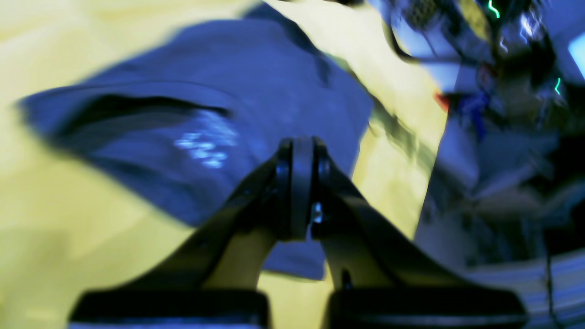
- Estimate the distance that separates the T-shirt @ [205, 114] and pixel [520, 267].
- Approximately 349 mm
